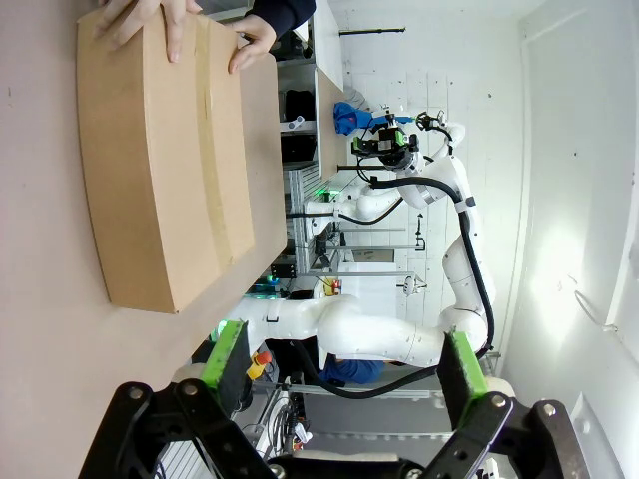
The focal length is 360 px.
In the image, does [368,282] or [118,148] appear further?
[368,282]

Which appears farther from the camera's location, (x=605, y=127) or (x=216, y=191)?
(x=605, y=127)

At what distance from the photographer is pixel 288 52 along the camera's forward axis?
8.784 feet

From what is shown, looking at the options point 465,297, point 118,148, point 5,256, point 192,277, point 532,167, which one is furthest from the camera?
point 532,167

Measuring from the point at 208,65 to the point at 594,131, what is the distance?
2.531 m

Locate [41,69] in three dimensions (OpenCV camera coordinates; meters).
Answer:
(-0.286, -0.181, 0.261)

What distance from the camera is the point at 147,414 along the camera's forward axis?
0.093m

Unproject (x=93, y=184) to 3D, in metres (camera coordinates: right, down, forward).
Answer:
(-0.254, -0.069, 0.349)

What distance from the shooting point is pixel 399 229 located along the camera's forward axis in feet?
10.318

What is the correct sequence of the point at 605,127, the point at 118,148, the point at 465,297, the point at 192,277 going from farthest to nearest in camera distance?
the point at 605,127 → the point at 465,297 → the point at 192,277 → the point at 118,148

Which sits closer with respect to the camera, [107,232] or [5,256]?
[5,256]

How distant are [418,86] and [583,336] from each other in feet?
8.331

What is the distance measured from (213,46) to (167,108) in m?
0.147

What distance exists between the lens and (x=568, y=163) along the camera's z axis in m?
2.263

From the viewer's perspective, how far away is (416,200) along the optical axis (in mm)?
941

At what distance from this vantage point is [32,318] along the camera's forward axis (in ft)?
0.890

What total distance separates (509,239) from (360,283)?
1936 mm

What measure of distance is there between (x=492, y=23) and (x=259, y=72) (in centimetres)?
306.9

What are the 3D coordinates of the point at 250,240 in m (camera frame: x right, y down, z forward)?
(-0.112, -0.007, 0.576)

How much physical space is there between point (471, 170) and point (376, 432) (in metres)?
2.716

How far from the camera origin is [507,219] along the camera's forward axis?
10.403 ft

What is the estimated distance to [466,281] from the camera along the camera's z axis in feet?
2.704

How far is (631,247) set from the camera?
1556mm
